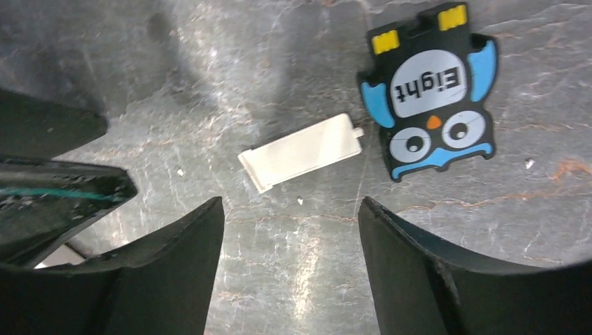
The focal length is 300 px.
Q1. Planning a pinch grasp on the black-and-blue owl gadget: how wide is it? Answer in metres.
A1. 0.053 m

